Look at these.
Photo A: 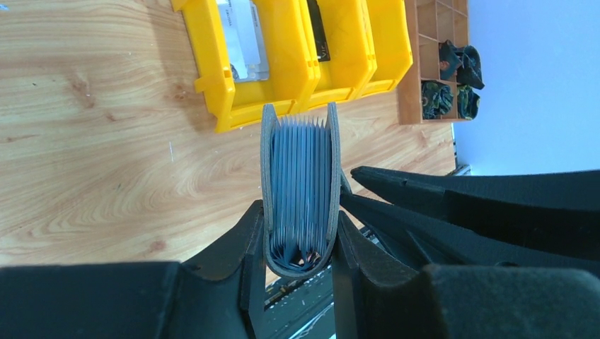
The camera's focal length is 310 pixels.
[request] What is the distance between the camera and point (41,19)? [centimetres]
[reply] 26.2 centimetres
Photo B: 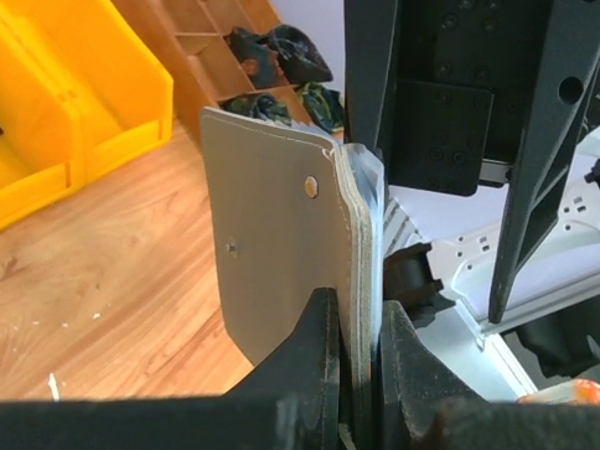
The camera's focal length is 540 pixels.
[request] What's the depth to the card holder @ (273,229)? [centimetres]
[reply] 16.1 centimetres
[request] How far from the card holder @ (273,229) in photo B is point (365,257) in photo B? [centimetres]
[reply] 5.5 centimetres
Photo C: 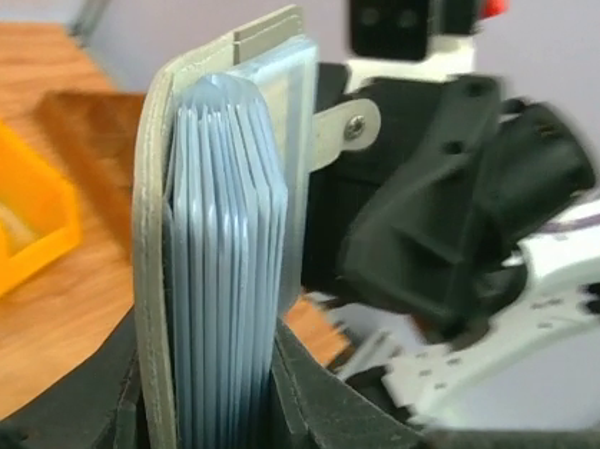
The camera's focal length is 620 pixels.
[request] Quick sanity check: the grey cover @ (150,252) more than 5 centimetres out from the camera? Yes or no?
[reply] yes
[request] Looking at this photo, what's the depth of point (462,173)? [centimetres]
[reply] 24.0 centimetres
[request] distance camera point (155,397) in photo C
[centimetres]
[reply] 8.9 centimetres
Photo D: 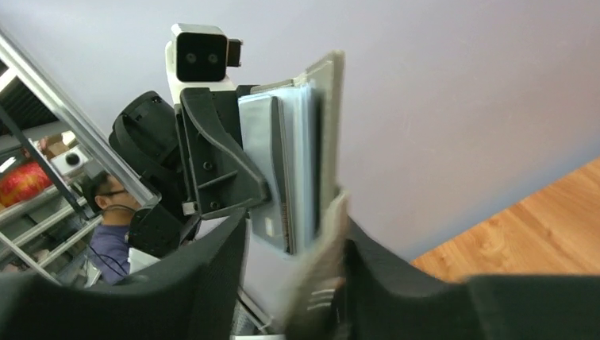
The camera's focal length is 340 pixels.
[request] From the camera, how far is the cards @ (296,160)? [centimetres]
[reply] 16.8 centimetres
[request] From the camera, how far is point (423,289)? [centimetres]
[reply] 6.5 centimetres
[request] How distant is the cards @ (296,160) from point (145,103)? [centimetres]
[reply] 22.0 centimetres
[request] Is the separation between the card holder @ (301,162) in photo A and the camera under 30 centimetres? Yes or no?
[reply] yes
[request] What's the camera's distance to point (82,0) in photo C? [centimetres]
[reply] 103.5 centimetres
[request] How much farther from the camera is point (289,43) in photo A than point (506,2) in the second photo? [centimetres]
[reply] 18.7 centimetres
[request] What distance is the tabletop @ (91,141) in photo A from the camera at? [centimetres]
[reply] 28.7 centimetres
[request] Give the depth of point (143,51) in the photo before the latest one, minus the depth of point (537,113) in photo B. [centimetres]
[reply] 87.2 centimetres
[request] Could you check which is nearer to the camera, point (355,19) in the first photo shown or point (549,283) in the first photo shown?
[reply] point (549,283) in the first photo shown
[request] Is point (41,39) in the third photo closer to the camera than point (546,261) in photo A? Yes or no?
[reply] no
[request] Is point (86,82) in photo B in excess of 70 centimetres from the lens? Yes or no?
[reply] no
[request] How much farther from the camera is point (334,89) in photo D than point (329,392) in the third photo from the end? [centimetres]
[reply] 6.5 centimetres
